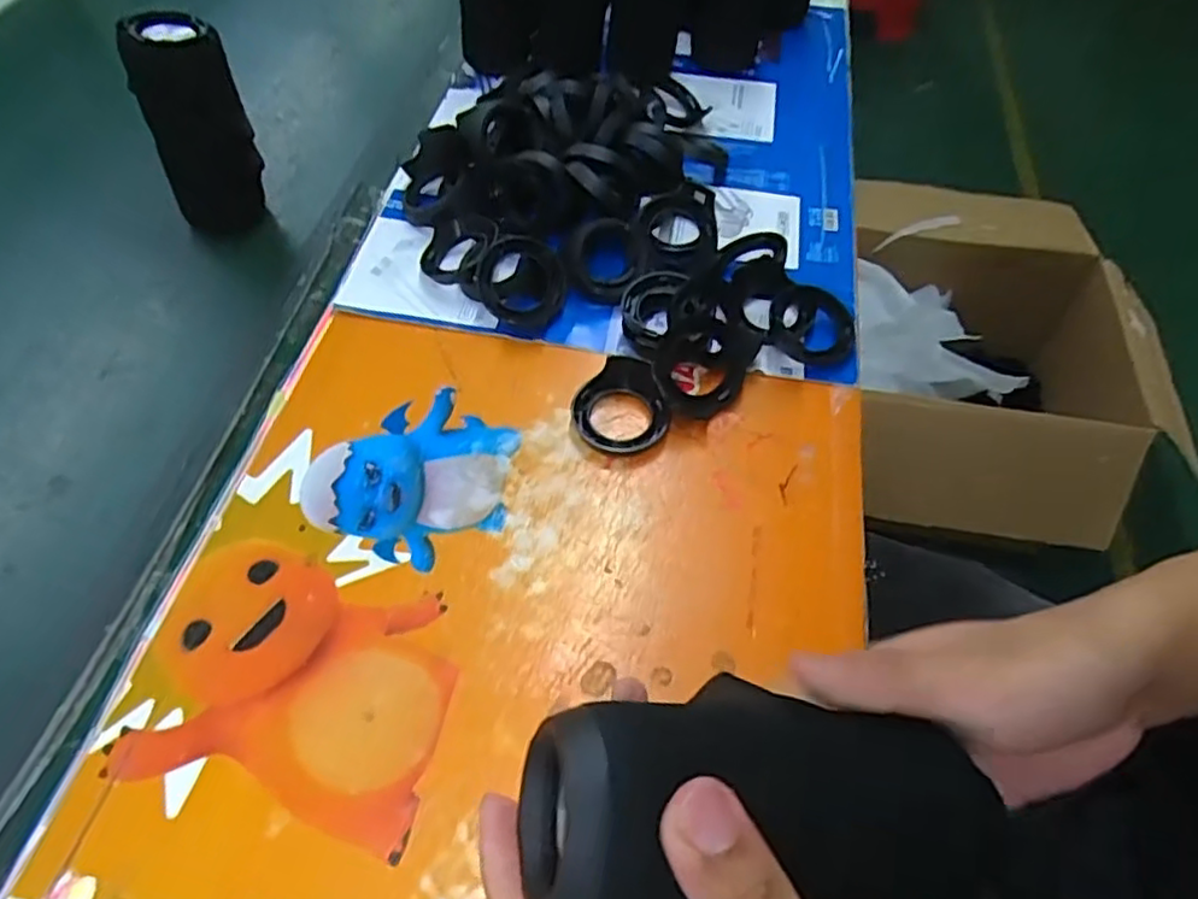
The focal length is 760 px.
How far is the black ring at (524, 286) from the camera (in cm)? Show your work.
Edge pixels: (521, 236), (521, 332)
Real size ~ 6.7 cm
Size in the image = 332 - 236 = 96 px
Depth = focal length * real size / size in the image = 760 * 6.7 / 96 = 53.0 cm
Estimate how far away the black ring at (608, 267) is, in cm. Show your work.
Edge pixels: (603, 218), (603, 304)
Real size ~ 6.1 cm
Size in the image = 304 - 218 = 86 px
Depth = focal length * real size / size in the image = 760 * 6.1 / 86 = 53.9 cm
